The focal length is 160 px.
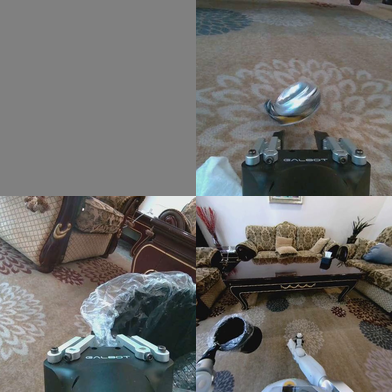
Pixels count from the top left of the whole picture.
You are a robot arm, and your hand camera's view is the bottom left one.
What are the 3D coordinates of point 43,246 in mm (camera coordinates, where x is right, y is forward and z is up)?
(-294, 854, 257)

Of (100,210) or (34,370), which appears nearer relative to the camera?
(34,370)

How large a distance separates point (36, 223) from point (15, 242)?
18.8cm

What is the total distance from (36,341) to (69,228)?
0.630 m

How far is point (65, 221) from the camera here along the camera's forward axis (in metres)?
0.847

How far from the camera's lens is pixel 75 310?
807 millimetres

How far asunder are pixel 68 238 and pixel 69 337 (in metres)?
0.599

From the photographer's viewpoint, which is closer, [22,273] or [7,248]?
[22,273]

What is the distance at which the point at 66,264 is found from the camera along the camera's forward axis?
1.191 metres

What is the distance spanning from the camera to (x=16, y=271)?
0.877m

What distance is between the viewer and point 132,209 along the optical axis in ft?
4.824

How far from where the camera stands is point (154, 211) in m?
1.916

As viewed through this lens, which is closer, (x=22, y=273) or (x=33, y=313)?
(x=33, y=313)

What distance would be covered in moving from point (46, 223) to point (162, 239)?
574 millimetres

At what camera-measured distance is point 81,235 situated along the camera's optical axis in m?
1.069

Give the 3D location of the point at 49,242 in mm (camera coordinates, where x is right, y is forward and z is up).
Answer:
(-261, 853, 278)

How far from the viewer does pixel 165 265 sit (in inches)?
29.26
